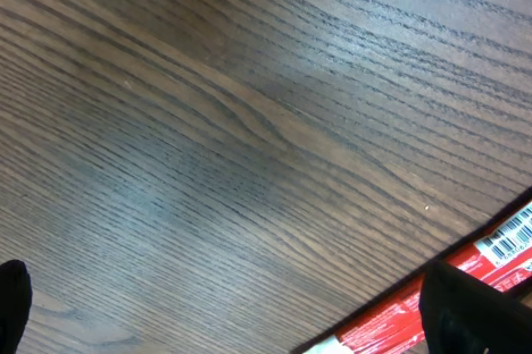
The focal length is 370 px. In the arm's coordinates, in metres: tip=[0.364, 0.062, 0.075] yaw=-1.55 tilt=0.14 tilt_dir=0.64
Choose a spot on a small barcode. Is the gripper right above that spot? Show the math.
Small barcode: at (525, 228)
Where the gripper would land: (232, 164)
Error right in the image ≈ 0.133 m
Error up in the image ≈ -0.023 m
Image right, in the arm's axes = (cos(yaw), sin(yaw)) = (cos(-1.55), sin(-1.55)) = (0.021, -1.000)
Image up, in the arm's axes = (-sin(yaw), cos(yaw)) = (1.000, 0.021)
Move = error right * image right + error up * image up = 0.133 * (0.021, -1.000) + (-0.023) * (1.000, 0.021) = (-0.020, -0.133) m
New position = tip + move = (0.364, 0.062) + (-0.020, -0.133) = (0.344, -0.071) m
Length of the move = sqrt((-0.020)^2 + (-0.133)^2) = 0.134 m
Lined up (within 0.02 m)? 0.134 >= 0.02, so no
